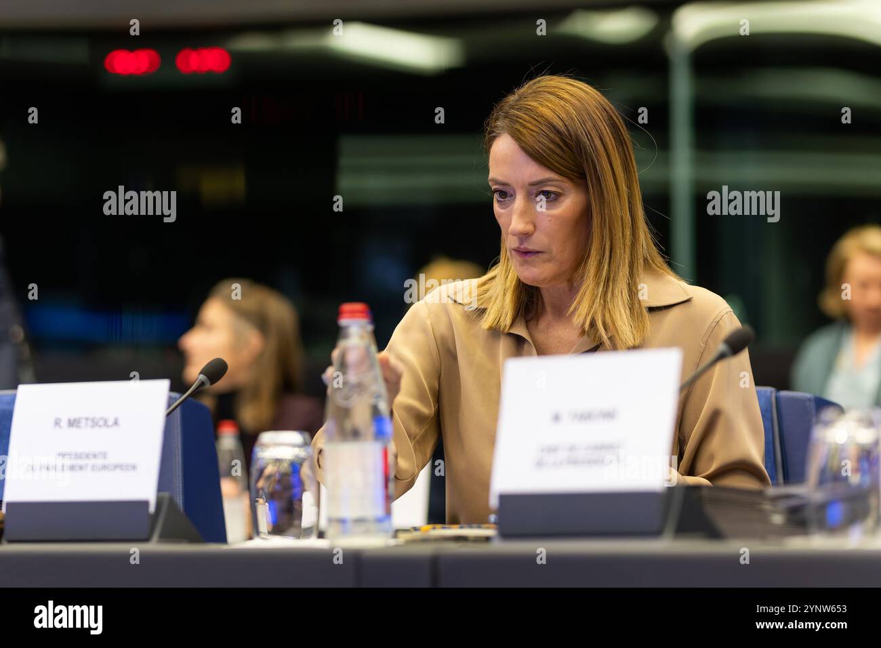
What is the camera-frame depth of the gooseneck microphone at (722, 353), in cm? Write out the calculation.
Edge pixels: (680, 386), (753, 332)
Physical size across the line of sight ≈ 8.0 cm
Size in the image = √((753 - 680)² + (386 - 332)²) = 91 px
Focal length ≈ 3480 px
Distance from the camera = focal length × physical size / size in the image = 3480 × 8.0 / 91 = 305.9 cm
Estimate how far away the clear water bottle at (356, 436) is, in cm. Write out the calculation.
Edge pixels: (353, 303), (356, 540)
Physical size across the line of sight ≈ 20.7 cm
Size in the image = √((356 - 353)² + (540 - 303)²) = 237 px
Distance from the camera = focal length × physical size / size in the image = 3480 × 20.7 / 237 = 303.9 cm
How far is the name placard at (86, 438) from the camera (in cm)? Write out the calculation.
Edge pixels: (8, 446), (162, 446)
Physical size across the line of sight ≈ 13.3 cm
Size in the image = 162 - 8 = 154 px
Distance from the camera = focal length × physical size / size in the image = 3480 × 13.3 / 154 = 300.5 cm
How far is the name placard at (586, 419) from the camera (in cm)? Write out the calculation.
Edge pixels: (496, 427), (675, 427)
Physical size across the line of sight ≈ 14.7 cm
Size in the image = 675 - 496 = 179 px
Distance from the camera = focal length × physical size / size in the image = 3480 × 14.7 / 179 = 285.8 cm
